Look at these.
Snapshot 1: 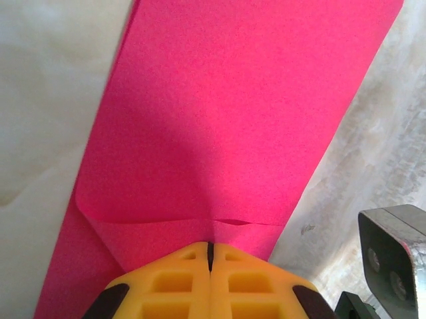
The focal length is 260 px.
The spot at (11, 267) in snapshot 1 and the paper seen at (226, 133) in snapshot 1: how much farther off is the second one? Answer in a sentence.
The depth gap between the spot at (11, 267) in snapshot 1 and the farther paper seen at (226, 133) in snapshot 1 is 2.3 cm.
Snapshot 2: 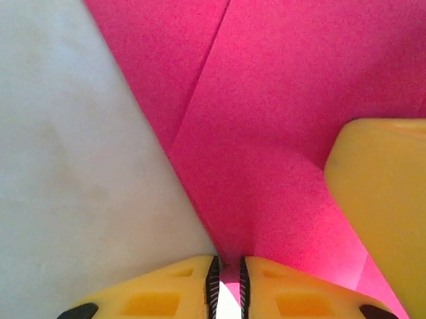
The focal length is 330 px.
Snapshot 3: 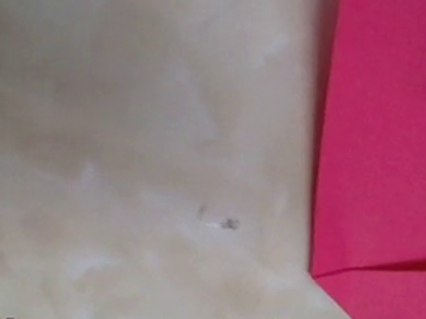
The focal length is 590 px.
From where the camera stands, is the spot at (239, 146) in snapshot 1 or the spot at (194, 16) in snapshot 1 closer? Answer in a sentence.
Between the spot at (194, 16) in snapshot 1 and the spot at (239, 146) in snapshot 1, the nearer to the camera turns out to be the spot at (194, 16) in snapshot 1.
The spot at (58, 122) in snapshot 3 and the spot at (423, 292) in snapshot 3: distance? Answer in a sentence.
The segment joining the spot at (58, 122) in snapshot 3 and the spot at (423, 292) in snapshot 3 has a length of 13.2 cm.
